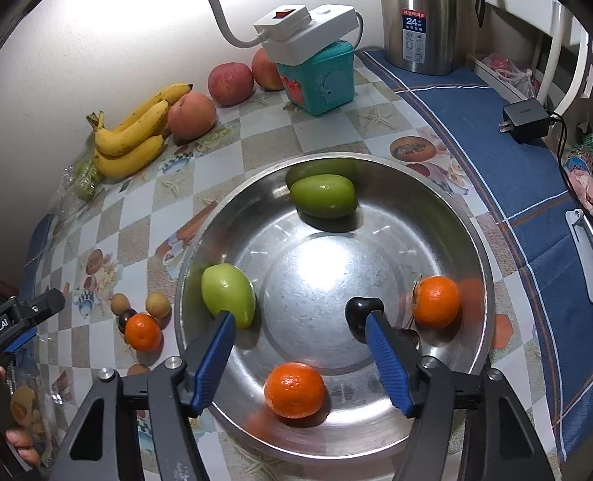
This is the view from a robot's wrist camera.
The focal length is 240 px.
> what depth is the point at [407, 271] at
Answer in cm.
Estimated at 17.2 cm.
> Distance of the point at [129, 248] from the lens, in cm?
Depth: 25.3 cm.
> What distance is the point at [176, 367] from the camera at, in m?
I'd say 0.065 m.
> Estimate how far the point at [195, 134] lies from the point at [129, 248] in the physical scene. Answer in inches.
Looks like 7.0 in.
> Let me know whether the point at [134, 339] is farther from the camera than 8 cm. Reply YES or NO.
YES
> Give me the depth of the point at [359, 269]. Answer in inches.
About 7.2 in from the camera.
